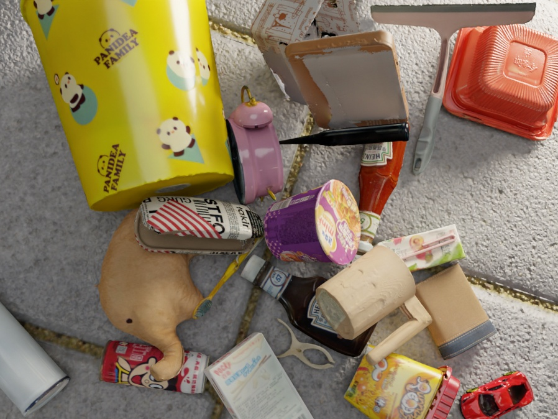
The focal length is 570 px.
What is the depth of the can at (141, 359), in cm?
74.1
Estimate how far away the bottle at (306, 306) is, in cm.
78.5
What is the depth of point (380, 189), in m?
0.785
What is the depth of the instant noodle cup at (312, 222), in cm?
76.2
